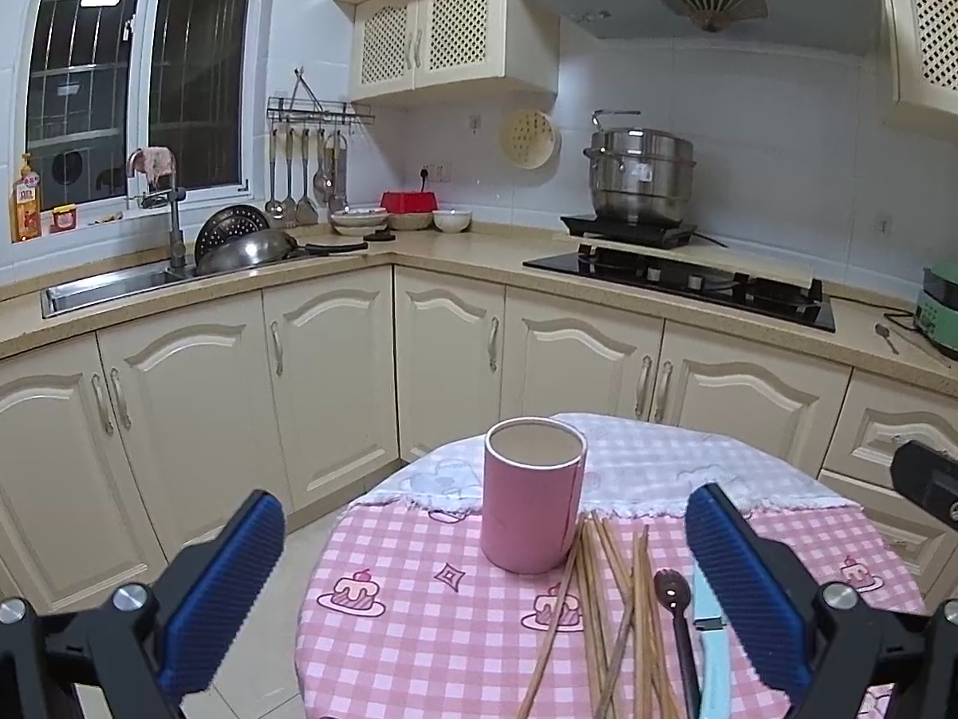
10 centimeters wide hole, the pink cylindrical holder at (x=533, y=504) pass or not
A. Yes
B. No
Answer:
A. Yes
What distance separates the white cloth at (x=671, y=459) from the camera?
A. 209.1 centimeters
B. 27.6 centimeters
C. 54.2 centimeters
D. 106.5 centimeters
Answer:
C. 54.2 centimeters
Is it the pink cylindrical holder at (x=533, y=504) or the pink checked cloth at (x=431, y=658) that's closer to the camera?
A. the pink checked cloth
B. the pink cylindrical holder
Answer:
A. the pink checked cloth
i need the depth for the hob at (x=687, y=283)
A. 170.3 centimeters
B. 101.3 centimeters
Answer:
B. 101.3 centimeters
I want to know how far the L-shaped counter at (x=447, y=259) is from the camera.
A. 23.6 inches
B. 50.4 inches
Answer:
B. 50.4 inches
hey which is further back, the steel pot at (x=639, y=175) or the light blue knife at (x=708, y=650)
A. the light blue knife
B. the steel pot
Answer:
B. the steel pot
